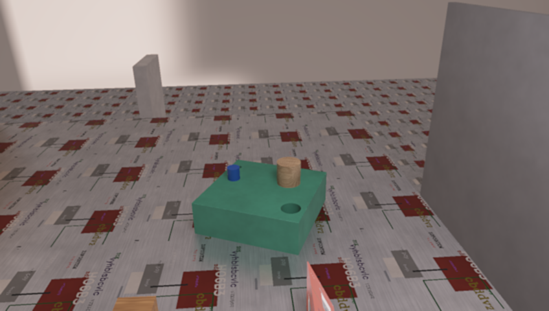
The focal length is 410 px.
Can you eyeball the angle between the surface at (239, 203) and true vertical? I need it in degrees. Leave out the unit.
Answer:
90
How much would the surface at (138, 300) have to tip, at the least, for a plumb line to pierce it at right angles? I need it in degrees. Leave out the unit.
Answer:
0
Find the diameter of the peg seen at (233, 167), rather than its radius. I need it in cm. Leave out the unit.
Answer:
2.0
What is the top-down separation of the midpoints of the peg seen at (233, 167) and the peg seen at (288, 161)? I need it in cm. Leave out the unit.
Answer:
9.0
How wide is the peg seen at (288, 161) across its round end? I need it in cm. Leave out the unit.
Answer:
3.7
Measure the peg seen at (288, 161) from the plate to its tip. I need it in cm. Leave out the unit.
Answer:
3.6
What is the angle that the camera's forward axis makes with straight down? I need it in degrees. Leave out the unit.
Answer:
66
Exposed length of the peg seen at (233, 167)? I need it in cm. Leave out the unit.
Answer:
2.0
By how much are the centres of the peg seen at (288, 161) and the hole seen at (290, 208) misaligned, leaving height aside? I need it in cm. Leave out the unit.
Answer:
7.9
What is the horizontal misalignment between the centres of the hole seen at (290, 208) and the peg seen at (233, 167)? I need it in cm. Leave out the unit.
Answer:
13.0
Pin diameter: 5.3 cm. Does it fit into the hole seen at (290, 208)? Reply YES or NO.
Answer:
NO
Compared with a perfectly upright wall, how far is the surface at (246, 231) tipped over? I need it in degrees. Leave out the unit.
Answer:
0
